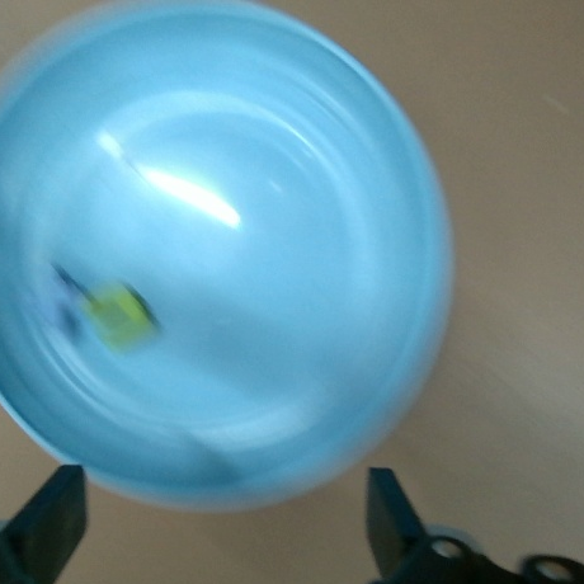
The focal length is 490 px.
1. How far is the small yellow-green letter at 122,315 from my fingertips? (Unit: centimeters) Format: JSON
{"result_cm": 9.1}
